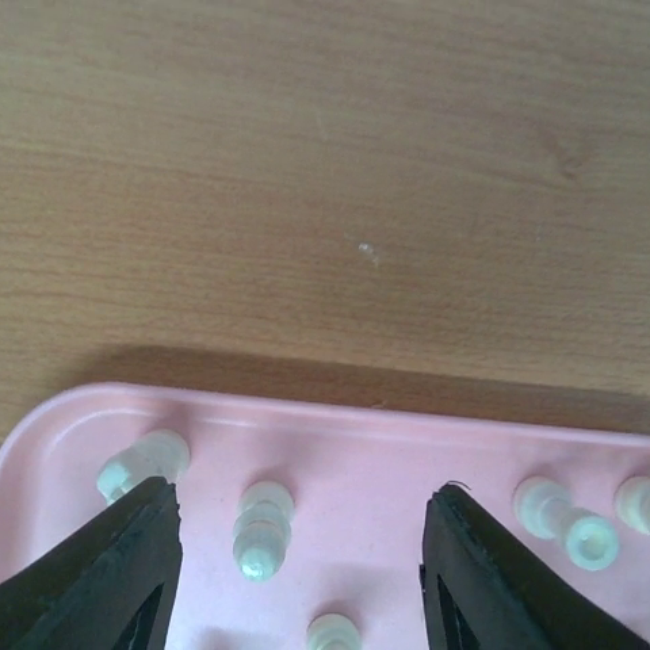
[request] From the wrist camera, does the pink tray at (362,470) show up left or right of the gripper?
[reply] right
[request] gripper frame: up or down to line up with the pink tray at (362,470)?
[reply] down
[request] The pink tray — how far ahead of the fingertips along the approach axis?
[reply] 5.4 cm
